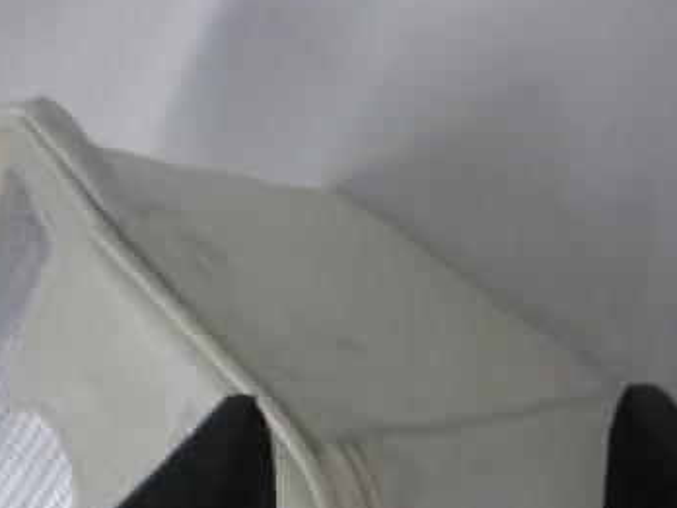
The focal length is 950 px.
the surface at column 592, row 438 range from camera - 243 millimetres.
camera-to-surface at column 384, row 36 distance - 319 millimetres.
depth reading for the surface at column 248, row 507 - 108 millimetres.
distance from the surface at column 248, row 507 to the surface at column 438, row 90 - 214 millimetres.
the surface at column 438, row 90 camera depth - 302 millimetres.
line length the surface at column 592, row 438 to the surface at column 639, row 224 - 58 millimetres.
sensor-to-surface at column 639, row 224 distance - 249 millimetres.
